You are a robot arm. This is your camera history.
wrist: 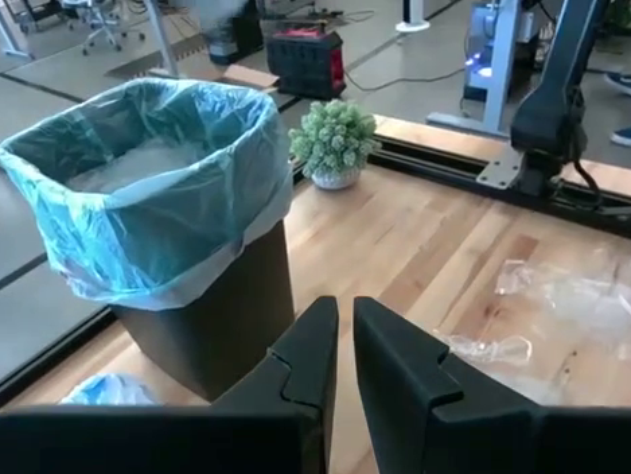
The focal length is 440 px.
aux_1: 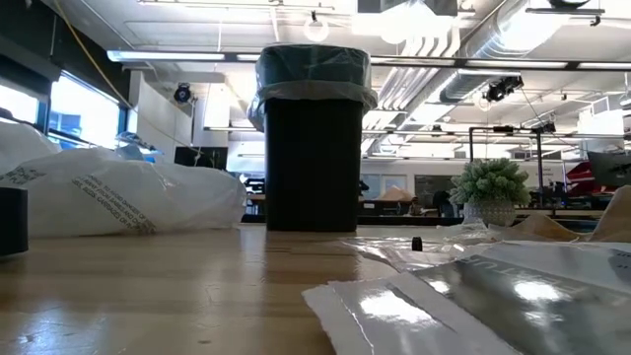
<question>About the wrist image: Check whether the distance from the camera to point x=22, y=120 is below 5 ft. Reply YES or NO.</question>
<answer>NO</answer>
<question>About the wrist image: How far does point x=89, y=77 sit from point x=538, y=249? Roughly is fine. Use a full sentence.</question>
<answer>The real-world distance between point x=538, y=249 and point x=89, y=77 is approximately 14 ft.</answer>
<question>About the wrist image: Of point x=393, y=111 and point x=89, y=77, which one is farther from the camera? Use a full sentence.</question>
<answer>Of point x=89, y=77 and point x=393, y=111, the camera is farther from point x=89, y=77.</answer>
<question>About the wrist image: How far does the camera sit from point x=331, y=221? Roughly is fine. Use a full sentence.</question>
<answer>The distance from the camera to point x=331, y=221 is 2 ft.</answer>
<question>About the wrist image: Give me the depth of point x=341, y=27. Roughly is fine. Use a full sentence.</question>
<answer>The z-distance from the camera to point x=341, y=27 is 13 ft.</answer>
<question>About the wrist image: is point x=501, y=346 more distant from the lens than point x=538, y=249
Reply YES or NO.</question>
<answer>NO</answer>
